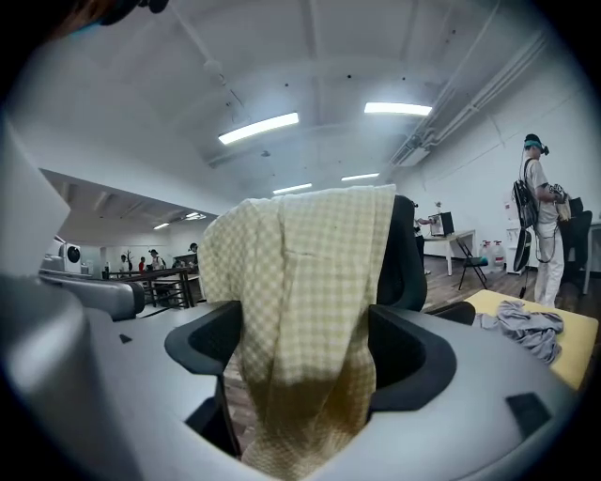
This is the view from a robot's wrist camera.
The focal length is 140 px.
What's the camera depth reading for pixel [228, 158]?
The depth is 3.24 meters.
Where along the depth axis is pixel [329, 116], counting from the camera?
Around 2.48 meters.
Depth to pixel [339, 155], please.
Pixel [339, 155] sits about 3.86 meters away.
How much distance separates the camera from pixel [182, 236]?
4.92 meters.
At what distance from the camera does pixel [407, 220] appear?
It's roughly 0.16 meters from the lens.
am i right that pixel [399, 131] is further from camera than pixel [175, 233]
nope
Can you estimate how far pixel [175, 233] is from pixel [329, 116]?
roughly 6.88 meters
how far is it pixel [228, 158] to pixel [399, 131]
Somewhere around 4.48 meters.
